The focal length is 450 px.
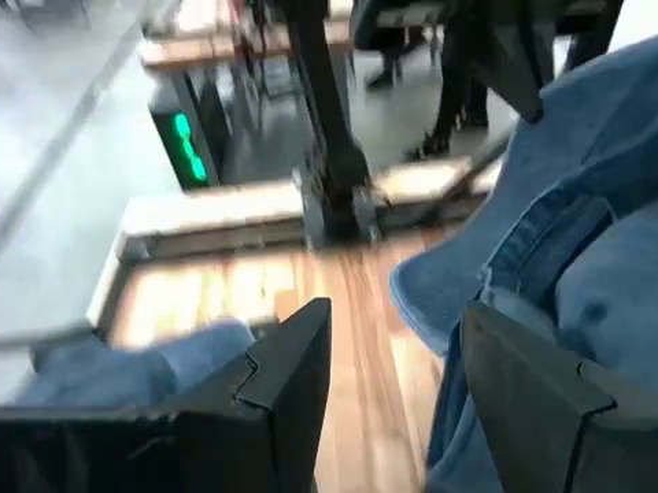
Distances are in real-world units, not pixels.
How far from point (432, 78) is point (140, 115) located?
213.1cm

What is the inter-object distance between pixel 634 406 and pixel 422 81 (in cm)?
345.2

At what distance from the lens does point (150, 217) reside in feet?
2.892

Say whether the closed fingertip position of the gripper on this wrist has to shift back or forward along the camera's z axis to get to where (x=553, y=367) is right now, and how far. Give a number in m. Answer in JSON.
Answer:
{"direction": "back", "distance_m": 0.040}

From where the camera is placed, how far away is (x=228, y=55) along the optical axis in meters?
1.603

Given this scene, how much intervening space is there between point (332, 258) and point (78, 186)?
7.977ft

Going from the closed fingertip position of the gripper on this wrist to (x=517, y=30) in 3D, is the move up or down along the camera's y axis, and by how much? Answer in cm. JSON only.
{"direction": "up", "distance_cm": 15.4}

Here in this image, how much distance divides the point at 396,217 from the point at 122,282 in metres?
0.477

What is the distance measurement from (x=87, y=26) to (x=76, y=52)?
0.706m

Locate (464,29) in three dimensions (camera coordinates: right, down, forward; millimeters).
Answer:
(85, -137, 275)

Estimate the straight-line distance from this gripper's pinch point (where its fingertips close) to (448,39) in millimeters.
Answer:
244

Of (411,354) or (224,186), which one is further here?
(224,186)

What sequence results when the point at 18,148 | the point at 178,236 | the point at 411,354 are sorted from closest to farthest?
the point at 411,354, the point at 178,236, the point at 18,148

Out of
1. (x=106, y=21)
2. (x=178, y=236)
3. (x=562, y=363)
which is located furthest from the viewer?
(x=106, y=21)

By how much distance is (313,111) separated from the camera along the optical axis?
0.633 m

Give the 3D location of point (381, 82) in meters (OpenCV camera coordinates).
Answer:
(0.388, -1.192, 3.221)

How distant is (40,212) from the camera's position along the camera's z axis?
2513 mm

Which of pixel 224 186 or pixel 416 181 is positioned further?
pixel 224 186

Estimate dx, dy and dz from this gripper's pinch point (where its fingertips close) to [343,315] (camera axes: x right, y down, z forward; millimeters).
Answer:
(5, 84, 558)

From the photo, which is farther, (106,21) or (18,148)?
(106,21)

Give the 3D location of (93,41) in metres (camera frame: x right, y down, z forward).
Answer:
(-2.301, -2.012, 4.500)

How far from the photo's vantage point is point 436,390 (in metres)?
0.559

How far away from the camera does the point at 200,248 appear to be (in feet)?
2.605

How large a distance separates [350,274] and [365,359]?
16.1 centimetres

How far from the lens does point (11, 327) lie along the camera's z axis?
6.276ft

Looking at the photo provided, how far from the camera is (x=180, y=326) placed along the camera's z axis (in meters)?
0.687

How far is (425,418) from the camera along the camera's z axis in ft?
1.756
